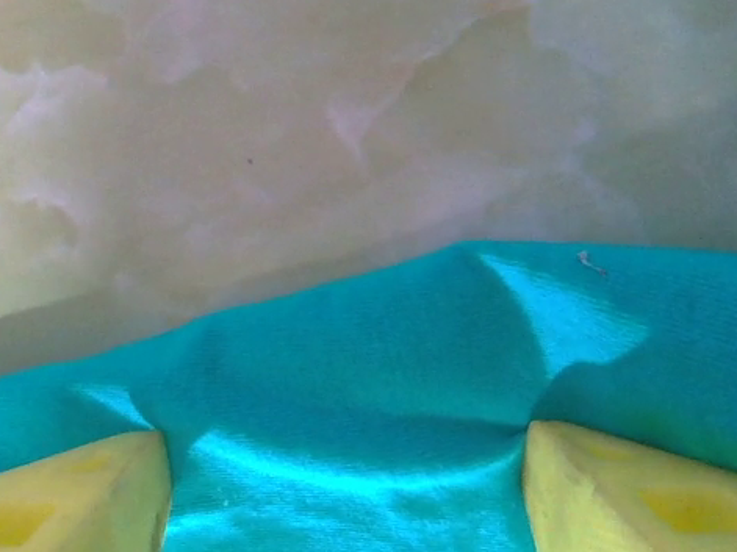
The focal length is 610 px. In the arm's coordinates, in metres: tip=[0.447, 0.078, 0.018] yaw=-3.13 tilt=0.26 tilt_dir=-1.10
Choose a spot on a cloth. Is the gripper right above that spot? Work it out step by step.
Cloth: pixel (346, 468)
Spot straight below the gripper: (346, 455)
Error right in the picture ≈ 0.000 m
Error up in the picture ≈ 0.000 m
Picture right, in the arm's axes = (cos(yaw), sin(yaw)) = (cos(-3.13), sin(-3.13)) = (-1.000, -0.012)
Picture up, in the arm's axes = (-sin(yaw), cos(yaw)) = (0.012, -1.000)
Move = error right * picture right + error up * picture up = 0.000 * (-1.000, -0.012) + 0.000 * (0.012, -1.000) = (0.000, 0.000) m
Goal = tip + move = (0.447, 0.078) + (0.000, 0.000) = (0.447, 0.078) m
Distance to move = sqrt(0.000^2 + 0.000^2) = 0.000 m
Lined up (within 0.02 m)? 0.000 < 0.02, so yes
